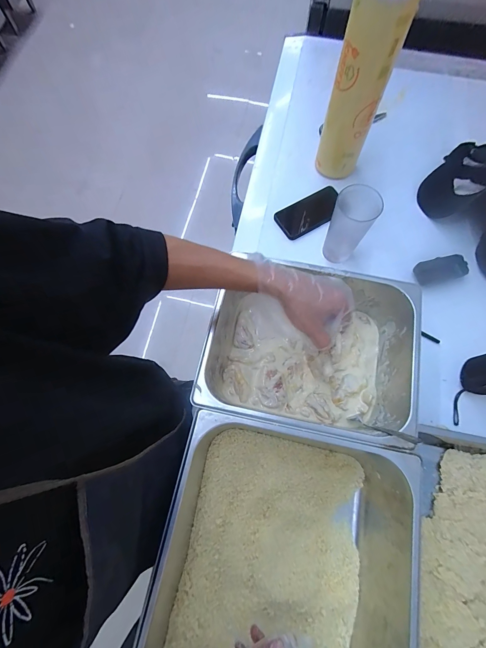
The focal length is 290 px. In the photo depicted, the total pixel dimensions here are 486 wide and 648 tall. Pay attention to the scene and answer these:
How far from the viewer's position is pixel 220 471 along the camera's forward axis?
0.453m

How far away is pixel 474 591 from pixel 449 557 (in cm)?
5.1

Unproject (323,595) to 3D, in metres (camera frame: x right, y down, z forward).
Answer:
(0.122, 0.413, 0.404)

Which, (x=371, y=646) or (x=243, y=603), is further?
(x=243, y=603)

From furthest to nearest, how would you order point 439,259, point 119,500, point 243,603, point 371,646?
point 439,259
point 243,603
point 371,646
point 119,500

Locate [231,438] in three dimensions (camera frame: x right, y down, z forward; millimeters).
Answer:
(-18, 189, 455)

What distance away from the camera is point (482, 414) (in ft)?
1.711

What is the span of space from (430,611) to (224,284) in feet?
1.879

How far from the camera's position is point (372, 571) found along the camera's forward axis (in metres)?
0.397

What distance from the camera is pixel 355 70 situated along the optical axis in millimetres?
505

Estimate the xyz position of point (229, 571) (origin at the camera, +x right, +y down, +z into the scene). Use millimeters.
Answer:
(-20, 388, 423)

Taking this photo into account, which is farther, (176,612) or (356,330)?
(356,330)

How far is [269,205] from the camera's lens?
686 millimetres

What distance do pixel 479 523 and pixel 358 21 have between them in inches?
31.75

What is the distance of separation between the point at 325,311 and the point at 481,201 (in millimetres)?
526

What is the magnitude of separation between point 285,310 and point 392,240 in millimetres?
435

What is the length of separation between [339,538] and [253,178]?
0.773m

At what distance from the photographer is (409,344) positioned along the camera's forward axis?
44.2 centimetres

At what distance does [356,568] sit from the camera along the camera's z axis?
42.4 centimetres

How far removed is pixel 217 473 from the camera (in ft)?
1.487

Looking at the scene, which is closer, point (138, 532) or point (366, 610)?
point (138, 532)

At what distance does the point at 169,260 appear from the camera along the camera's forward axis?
0.334 m

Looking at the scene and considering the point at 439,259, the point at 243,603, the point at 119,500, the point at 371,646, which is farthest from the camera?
the point at 439,259
